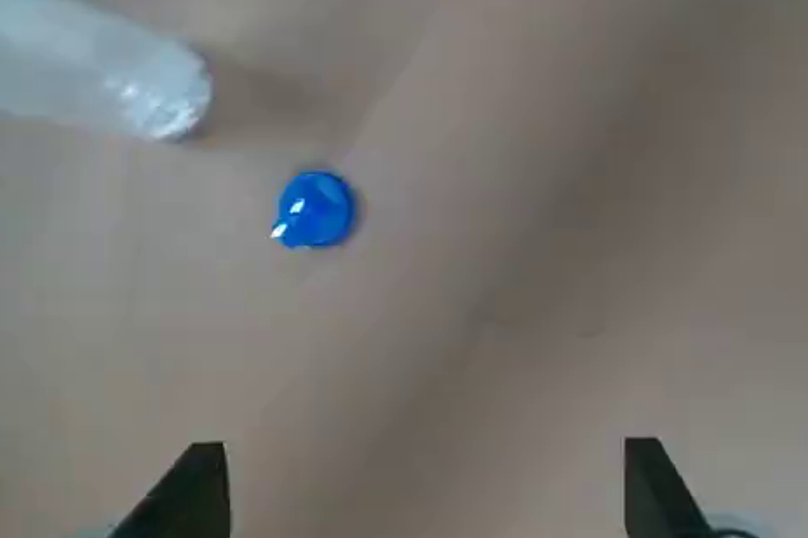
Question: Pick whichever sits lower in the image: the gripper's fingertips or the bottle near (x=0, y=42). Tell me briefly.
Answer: The gripper's fingertips are lower in the image.

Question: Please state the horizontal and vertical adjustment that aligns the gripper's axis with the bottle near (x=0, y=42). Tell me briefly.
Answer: 27.9 centimeters left and 12.5 centimeters up.

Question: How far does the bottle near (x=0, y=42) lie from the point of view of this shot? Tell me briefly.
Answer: Around 40.9 centimeters.

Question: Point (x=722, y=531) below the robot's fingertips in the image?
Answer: Yes.

